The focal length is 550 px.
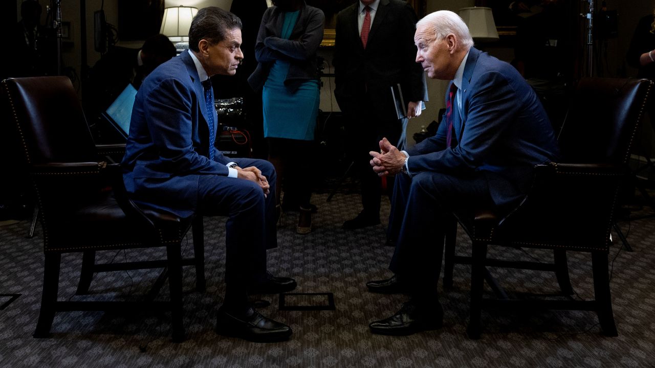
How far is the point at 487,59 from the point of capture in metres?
2.28

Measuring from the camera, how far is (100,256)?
3195 millimetres

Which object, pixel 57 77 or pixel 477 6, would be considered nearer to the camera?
pixel 57 77

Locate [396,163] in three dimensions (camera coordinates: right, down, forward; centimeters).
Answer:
(30, -9, 240)

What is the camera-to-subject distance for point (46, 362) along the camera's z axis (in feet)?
6.36

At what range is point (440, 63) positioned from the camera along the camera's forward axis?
2.38 meters

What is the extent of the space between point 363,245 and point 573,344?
1534 millimetres

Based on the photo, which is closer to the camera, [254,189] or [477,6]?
[254,189]

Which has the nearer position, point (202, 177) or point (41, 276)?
point (202, 177)

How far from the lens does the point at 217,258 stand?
124 inches

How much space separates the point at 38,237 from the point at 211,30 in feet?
6.90

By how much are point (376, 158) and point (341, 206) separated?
2159 mm

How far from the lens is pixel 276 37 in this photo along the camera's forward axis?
3572 mm

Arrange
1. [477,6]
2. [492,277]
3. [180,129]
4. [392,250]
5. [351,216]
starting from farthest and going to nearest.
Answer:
[477,6] > [351,216] > [392,250] > [492,277] > [180,129]

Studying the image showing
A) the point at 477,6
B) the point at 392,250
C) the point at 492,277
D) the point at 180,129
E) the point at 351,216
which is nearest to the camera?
the point at 180,129

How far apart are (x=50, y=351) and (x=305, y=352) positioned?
3.04 ft

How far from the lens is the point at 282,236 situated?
362 cm

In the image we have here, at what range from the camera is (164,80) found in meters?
2.11

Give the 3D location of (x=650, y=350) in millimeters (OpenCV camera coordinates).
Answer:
(1198, 619, 2059)

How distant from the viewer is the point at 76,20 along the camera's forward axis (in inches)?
223

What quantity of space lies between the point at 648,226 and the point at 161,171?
11.3 ft

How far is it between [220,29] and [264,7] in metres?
2.76

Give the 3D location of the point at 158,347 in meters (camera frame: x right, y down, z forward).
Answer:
(-0.63, 0.61, 2.06)
